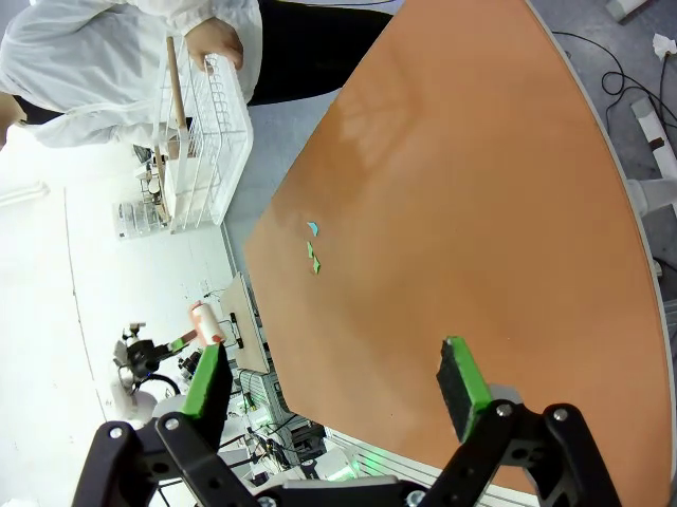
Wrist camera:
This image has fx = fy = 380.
Input: I need to know which of the table at <476, 211> and the scraps at <315, 265> is farther from the camera. Tell me briefly.
Output: The scraps is further.
Input: So how far away from us is the surface at <474, 48> in this picture? Round it. Tell me briefly.
Output: Somewhere near 33 cm.
Input: Distance of the scraps at <315, 265> relative to the table at <476, 211>? Round it. Tell me briefly.
Output: It's about 47 cm.
